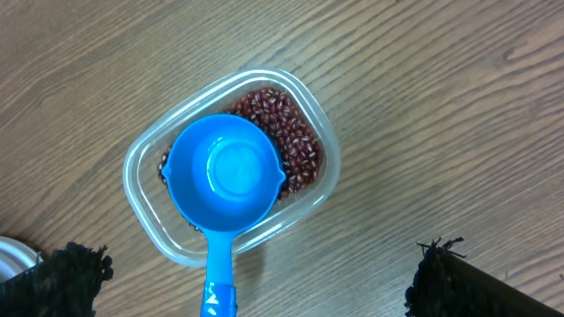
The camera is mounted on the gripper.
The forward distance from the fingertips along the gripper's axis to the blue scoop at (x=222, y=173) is 0.16m.
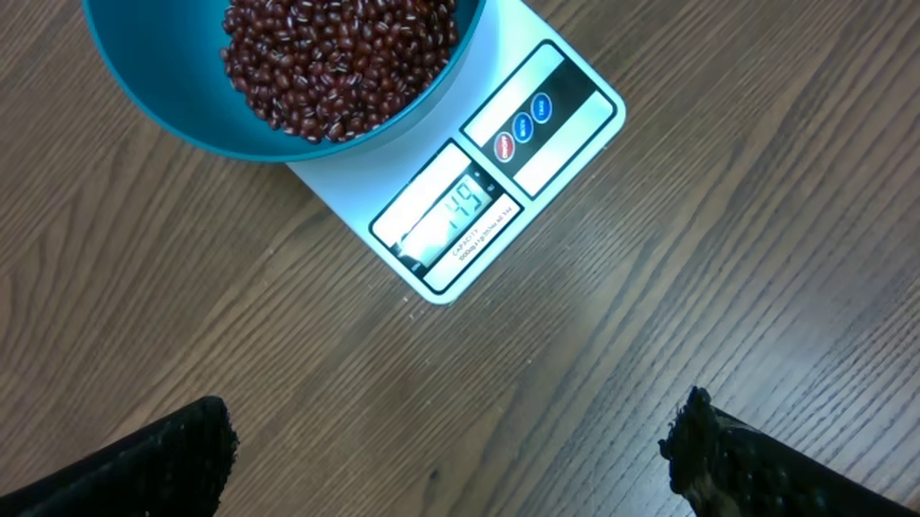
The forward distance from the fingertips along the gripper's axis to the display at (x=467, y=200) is 0.17m.
